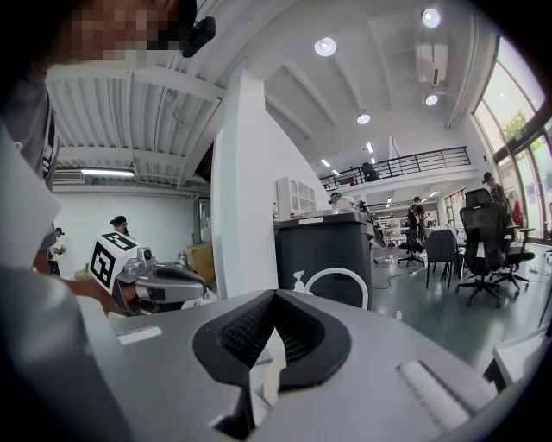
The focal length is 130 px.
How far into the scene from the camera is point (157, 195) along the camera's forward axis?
2822mm

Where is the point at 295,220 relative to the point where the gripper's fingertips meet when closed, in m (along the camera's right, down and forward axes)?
(0.113, -0.072, 0.605)

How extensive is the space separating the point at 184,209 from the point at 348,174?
22.041 feet

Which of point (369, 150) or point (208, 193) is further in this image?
point (369, 150)

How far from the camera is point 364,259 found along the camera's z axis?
595 mm

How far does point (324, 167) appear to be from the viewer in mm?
5848

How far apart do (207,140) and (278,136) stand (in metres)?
1.48

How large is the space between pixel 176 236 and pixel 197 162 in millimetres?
2222

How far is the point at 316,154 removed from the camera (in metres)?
5.31

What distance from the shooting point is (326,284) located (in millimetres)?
653

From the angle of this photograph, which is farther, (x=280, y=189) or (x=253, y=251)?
(x=280, y=189)

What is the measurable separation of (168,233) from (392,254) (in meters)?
6.46

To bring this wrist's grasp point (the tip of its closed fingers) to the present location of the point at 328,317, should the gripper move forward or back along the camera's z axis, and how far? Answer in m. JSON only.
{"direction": "back", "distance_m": 0.052}

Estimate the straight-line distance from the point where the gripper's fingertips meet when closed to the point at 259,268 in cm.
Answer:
61.0

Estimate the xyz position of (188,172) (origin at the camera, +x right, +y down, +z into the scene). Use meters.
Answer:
(-1.901, -1.124, 2.401)

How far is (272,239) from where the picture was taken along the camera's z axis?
781mm

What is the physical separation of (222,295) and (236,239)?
123.0 cm

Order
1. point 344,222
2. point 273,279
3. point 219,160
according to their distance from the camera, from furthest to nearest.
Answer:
point 219,160
point 273,279
point 344,222

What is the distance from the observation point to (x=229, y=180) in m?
0.67

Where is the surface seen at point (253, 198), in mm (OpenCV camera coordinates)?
(-126, -137, 698)

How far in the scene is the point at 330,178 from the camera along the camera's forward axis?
5.94m

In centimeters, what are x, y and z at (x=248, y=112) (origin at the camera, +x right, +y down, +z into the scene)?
(-18.8, -76.3, 72.2)

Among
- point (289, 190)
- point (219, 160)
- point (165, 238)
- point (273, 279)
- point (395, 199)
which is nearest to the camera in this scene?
point (273, 279)

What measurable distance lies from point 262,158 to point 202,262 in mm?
1386

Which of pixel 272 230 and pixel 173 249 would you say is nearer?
pixel 272 230

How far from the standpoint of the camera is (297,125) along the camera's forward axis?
3.97 m

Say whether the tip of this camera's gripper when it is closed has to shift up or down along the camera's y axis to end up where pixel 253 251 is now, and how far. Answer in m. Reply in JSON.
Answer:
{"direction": "down", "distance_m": 0.091}
